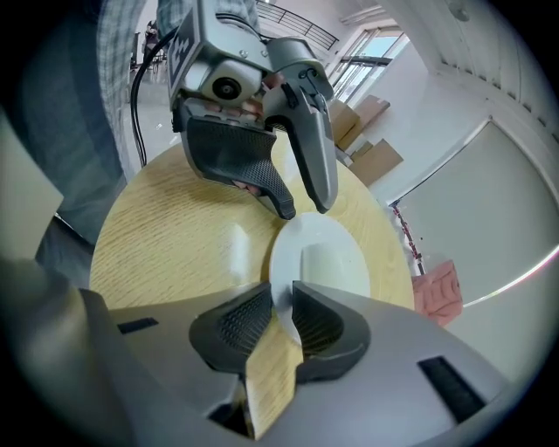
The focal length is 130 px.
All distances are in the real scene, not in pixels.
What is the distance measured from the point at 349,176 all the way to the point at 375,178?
2021mm

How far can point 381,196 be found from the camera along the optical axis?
171.4 cm

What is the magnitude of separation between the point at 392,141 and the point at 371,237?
2427mm

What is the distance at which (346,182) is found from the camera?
31.2 centimetres

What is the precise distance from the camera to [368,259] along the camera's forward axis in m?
0.209

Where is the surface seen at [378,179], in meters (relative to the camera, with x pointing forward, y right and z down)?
(1.742, 1.542, -0.663)

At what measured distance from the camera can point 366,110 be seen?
1688mm

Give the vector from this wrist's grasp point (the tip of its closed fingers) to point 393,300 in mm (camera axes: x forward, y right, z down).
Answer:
(90, 239, 109)

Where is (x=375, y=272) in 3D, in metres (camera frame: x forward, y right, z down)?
(0.203, 0.174, 0.094)

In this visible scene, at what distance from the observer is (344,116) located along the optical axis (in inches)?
68.24

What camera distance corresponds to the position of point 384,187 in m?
1.670

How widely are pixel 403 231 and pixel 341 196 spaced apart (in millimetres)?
1769

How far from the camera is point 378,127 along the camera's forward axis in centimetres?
170.6

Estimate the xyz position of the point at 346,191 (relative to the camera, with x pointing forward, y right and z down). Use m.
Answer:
(0.286, 0.155, -0.070)

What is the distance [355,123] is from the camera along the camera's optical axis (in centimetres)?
185.8

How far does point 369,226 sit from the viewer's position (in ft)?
0.884

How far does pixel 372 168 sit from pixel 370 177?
0.151 metres

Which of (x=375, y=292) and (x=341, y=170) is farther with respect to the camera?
(x=341, y=170)

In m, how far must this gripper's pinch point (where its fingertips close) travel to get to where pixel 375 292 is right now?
0.195

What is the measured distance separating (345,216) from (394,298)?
207 mm

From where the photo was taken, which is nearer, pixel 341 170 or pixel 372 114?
pixel 341 170

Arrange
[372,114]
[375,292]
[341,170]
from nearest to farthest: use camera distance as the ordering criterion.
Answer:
[375,292] < [341,170] < [372,114]

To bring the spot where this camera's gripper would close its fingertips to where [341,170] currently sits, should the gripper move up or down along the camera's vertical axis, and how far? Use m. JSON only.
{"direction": "up", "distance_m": 0.194}

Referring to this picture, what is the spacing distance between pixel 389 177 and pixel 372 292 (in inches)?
86.99

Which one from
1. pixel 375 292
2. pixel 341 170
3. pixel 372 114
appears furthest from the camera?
pixel 372 114
